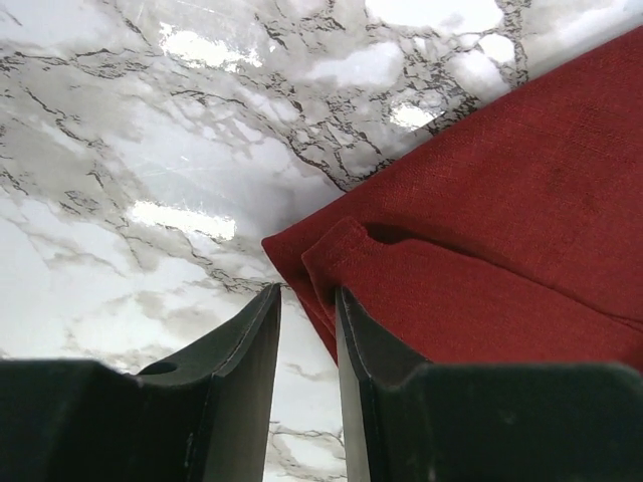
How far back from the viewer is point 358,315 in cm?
11.0

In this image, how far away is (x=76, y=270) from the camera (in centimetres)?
18.7

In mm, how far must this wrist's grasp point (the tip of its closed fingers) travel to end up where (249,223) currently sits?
56

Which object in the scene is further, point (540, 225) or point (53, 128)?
point (540, 225)

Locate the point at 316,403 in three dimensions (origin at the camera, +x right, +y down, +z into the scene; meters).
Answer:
(-0.004, 0.094, 0.233)

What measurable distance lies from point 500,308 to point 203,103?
0.611 ft

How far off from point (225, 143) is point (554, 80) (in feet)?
0.47

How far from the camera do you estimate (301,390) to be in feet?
0.75

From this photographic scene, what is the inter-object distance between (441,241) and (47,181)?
0.18m

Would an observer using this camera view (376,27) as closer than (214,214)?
Yes

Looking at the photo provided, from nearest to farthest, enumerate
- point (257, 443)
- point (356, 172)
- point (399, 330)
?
point (257, 443)
point (356, 172)
point (399, 330)

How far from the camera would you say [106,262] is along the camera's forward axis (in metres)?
0.19

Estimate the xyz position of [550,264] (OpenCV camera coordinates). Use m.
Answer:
(0.124, 0.010, 0.213)

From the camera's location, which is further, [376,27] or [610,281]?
[610,281]

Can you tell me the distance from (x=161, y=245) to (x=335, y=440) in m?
0.16

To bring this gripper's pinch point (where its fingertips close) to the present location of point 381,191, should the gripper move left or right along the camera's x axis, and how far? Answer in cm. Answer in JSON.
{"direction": "right", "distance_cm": 3.2}

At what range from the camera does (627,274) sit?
0.733ft

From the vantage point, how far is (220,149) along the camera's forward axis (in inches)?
6.83

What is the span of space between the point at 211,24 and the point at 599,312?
10.19 inches

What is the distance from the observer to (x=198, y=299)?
0.20 metres

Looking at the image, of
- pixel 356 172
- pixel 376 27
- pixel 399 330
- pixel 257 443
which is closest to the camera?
pixel 257 443

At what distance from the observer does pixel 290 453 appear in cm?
24.7

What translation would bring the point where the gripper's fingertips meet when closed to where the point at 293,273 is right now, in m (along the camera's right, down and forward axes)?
(-0.008, -0.006, 0.032)

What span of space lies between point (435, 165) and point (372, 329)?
0.10m

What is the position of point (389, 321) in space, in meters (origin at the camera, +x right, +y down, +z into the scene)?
(0.033, 0.039, 0.202)

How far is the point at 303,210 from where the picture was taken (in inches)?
7.41

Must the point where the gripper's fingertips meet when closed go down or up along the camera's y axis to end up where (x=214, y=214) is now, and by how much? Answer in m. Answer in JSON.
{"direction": "up", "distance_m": 0.033}
